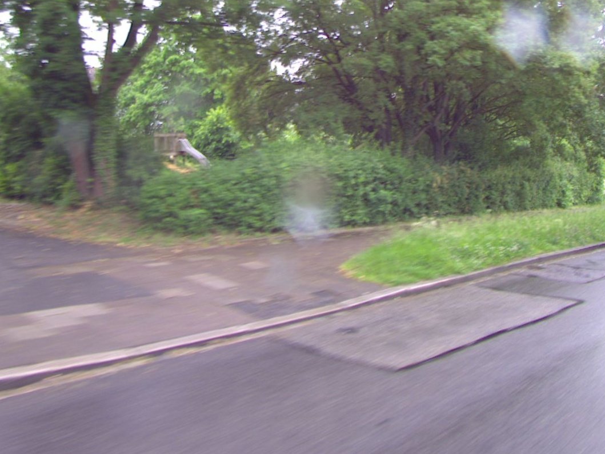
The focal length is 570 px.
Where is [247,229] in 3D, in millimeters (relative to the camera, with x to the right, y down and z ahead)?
(-1107, 39, 11245)

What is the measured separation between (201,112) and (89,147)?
104ft

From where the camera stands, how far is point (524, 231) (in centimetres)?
1284

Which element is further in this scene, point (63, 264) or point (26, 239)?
point (26, 239)

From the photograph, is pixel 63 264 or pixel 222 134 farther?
pixel 222 134

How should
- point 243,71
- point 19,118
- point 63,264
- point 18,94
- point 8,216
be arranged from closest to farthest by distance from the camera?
1. point 63,264
2. point 8,216
3. point 18,94
4. point 19,118
5. point 243,71

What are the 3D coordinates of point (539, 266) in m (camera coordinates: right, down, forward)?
(4.08, 0.63, 10.61)

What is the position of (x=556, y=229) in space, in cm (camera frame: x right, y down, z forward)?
(549, 1, 1331)

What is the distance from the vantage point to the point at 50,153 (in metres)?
14.2

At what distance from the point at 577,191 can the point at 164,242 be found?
25.1 meters

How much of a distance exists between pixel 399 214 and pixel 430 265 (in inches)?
275

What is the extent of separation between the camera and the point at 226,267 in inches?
333

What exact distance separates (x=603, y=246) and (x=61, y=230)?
39.9 ft

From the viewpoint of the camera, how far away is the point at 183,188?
10.7 meters

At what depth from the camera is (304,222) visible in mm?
12332

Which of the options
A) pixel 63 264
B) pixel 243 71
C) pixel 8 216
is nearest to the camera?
pixel 63 264

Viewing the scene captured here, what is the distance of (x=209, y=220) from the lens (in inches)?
429

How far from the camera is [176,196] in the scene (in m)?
10.6

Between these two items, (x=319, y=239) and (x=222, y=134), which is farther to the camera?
(x=222, y=134)

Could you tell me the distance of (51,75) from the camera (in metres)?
12.1

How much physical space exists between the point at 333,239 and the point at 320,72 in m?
10.5

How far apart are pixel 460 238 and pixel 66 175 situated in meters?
9.52

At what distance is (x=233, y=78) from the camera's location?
18.9 metres
